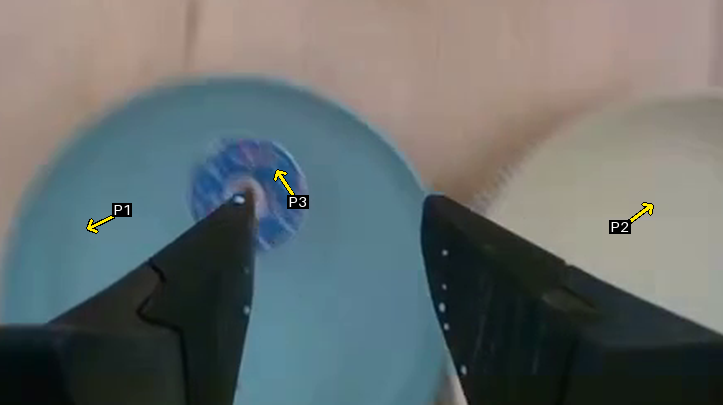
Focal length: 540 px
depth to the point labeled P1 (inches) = 8.8
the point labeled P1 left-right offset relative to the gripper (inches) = left: 3.6
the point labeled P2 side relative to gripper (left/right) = right
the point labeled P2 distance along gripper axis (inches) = 4.7
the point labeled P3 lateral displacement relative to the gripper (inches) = left: 0.5
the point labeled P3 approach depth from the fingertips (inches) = 4.4
